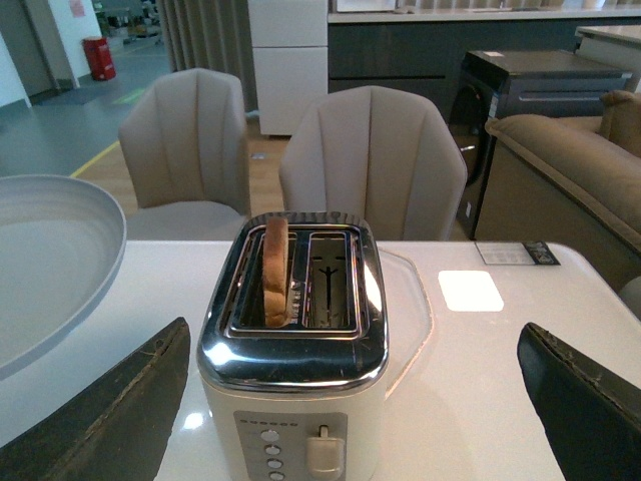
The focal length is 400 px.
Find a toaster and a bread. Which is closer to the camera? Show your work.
Toaster: at (296, 391), depth ≈ 27.0 cm
Bread: at (276, 269), depth ≈ 32.8 cm
Comparison: 27.0 < 32.8
Closer: toaster
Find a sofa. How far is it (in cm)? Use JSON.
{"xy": [571, 170], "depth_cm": 125.0}
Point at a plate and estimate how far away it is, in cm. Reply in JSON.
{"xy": [50, 261], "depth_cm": 29.4}
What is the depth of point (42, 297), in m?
0.270
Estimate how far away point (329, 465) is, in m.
0.277
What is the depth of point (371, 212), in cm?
120.0
